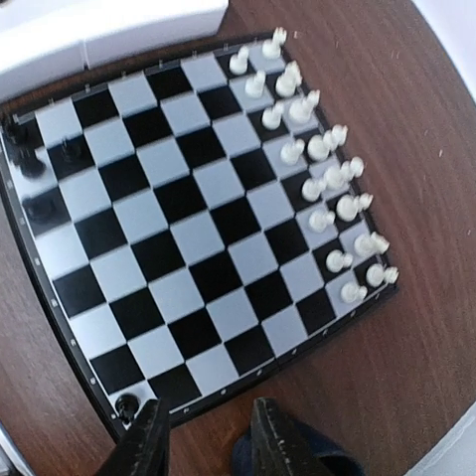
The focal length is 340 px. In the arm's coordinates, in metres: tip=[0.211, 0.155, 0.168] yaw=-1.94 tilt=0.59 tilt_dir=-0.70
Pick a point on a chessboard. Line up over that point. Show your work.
Chessboard: at (188, 271)
Going straight down, the gripper lands at: (167, 340)
Error right in the image ≈ 0.015 m
Error up in the image ≈ 0.050 m
Image right, in the arm's axes = (cos(yaw), sin(yaw)) = (cos(-1.94), sin(-1.94)) = (-0.361, -0.933)
Image up, in the arm's axes = (-sin(yaw), cos(yaw)) = (0.933, -0.361)
Move = error right × image right + error up × image up = 0.015 × (-0.361, -0.933) + 0.050 × (0.933, -0.361) = (0.041, -0.032) m
Goal = tip + move = (0.211, 0.155) + (0.041, -0.032) = (0.252, 0.123) m
Distance to move = √(0.041² + (-0.032)²) = 0.052 m
Lined up already (within 0.02 m)? 0.052 ≥ 0.02, so no
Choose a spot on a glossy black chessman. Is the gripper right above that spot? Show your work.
Glossy black chessman: at (126, 405)
Going straight down, the gripper lands at: (167, 340)
Error right in the image ≈ -0.032 m
Error up in the image ≈ -0.049 m
Image right, in the arm's axes = (cos(yaw), sin(yaw)) = (cos(-1.94), sin(-1.94)) = (-0.361, -0.933)
Image up, in the arm's axes = (-sin(yaw), cos(yaw)) = (0.933, -0.361)
Move = error right × image right + error up × image up = -0.032 × (-0.361, -0.933) + (-0.049) × (0.933, -0.361) = (-0.034, 0.048) m
Goal = tip + move = (0.211, 0.155) + (-0.034, 0.048) = (0.177, 0.203) m
Distance to move = √((-0.034)² + 0.048²) = 0.059 m
Lined up (within 0.02 m)? 0.059 ≥ 0.02, so no
